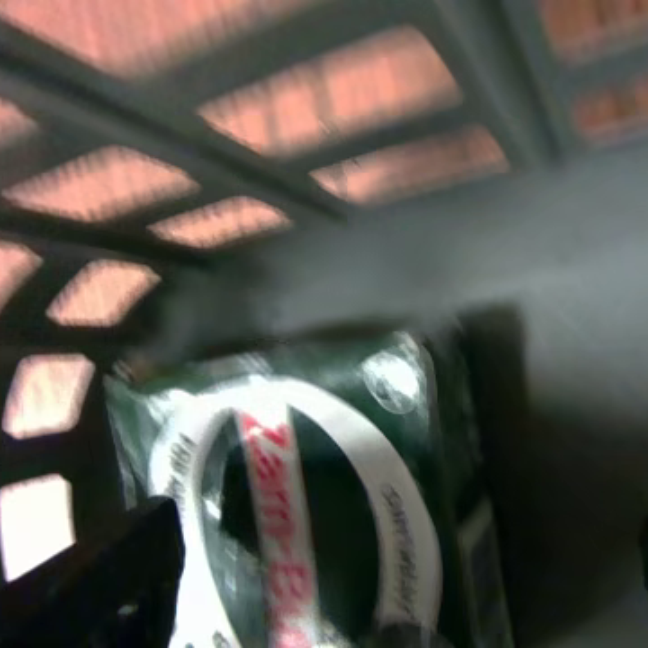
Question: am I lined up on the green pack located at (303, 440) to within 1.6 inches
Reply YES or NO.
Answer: YES.

